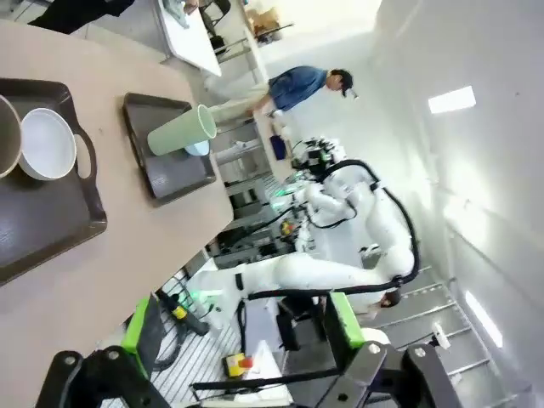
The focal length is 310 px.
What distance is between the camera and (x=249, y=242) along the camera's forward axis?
2.644 meters

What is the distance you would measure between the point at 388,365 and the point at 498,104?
7.578ft

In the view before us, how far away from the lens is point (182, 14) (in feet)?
3.753

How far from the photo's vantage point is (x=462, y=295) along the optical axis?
9.611 ft

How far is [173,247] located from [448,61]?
8.629ft

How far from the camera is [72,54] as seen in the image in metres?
0.503

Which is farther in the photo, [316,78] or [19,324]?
[316,78]

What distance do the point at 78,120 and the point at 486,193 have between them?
275.6 centimetres

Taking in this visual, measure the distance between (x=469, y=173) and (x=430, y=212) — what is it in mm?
1424

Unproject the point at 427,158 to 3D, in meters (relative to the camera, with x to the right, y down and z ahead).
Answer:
(1.935, -0.622, 3.300)

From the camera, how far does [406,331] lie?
10.402 feet

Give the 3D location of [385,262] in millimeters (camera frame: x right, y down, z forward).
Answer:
(397, 171, 963)

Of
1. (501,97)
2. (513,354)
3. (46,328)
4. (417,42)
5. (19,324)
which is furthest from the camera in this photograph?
(417,42)

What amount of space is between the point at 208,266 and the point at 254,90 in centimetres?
190.9

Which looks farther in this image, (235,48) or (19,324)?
(235,48)

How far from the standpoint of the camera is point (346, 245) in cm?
240.8

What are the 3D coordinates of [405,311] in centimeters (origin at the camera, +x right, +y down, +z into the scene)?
(177.8, 128.6, 352.6)

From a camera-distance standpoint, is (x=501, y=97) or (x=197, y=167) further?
(x=501, y=97)

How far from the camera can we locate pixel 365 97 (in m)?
4.408

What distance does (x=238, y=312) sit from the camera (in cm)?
109.1

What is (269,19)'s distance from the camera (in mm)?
3458

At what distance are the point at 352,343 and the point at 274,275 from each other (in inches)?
34.53

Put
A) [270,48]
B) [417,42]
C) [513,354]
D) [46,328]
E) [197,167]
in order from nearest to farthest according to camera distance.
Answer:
[46,328] → [197,167] → [513,354] → [417,42] → [270,48]
